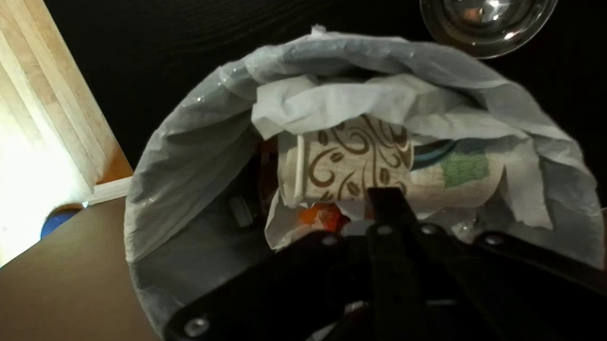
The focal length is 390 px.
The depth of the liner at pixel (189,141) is 22.1 cm.
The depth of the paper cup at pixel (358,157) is 20.2 cm.
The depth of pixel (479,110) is 19.9 cm.
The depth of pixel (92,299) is 68.8 cm.
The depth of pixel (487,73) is 18.2 cm.
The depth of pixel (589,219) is 19.7 cm.
